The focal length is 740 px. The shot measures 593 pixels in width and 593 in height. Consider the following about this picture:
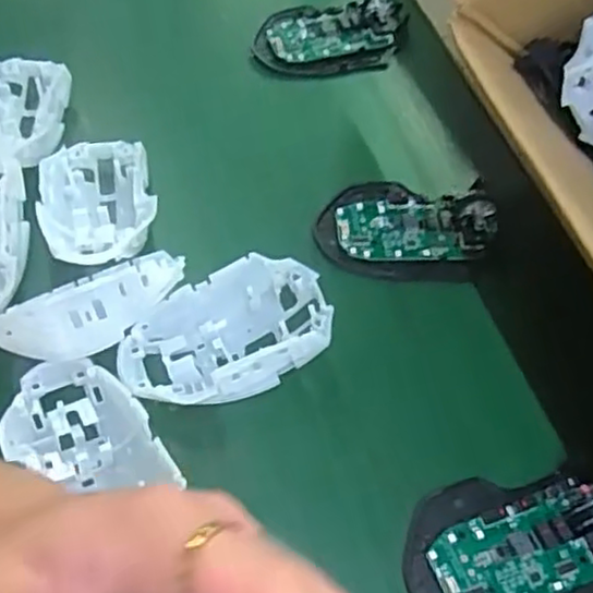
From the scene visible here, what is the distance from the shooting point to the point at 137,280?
37.4cm

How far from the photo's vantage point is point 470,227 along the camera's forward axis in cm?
46.8

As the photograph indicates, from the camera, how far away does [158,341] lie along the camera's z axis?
407 mm

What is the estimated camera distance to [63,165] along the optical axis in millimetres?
463

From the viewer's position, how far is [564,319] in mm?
493

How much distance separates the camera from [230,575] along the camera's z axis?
177 millimetres

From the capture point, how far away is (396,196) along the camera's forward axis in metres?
0.485

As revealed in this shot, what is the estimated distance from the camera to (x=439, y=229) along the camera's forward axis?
1.554 ft

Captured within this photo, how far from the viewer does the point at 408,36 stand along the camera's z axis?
1.925 feet
